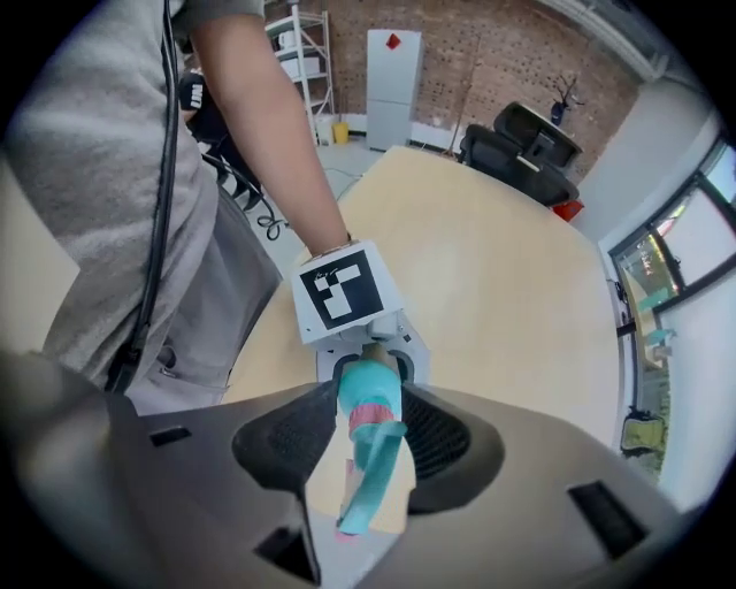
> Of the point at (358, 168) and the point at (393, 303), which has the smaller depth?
point at (393, 303)
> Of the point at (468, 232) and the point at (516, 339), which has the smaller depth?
point at (516, 339)
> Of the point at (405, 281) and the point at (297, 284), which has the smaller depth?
point at (297, 284)
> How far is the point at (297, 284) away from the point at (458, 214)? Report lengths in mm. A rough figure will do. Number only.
450
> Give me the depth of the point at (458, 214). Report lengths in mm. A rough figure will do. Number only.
397
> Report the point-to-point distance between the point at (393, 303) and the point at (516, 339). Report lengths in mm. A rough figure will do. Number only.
313
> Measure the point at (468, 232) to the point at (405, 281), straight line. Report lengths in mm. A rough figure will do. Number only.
223
